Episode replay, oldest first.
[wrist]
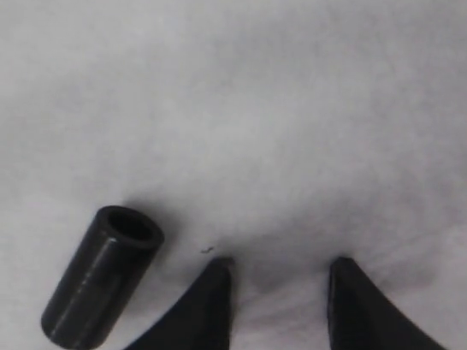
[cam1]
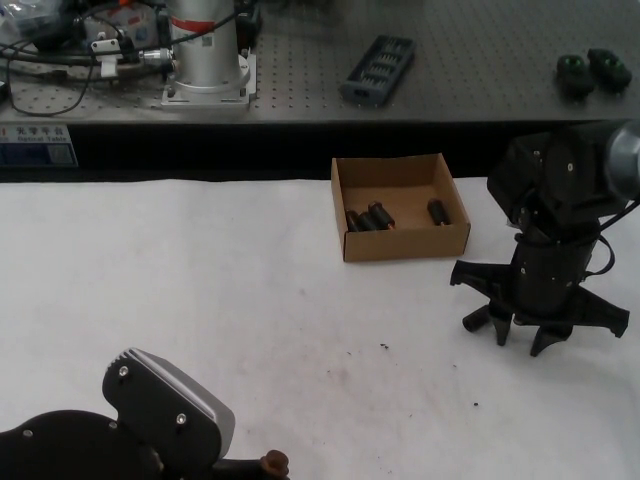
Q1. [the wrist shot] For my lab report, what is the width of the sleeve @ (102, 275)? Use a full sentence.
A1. For the sleeve @ (102, 275), the width is 16 mm.

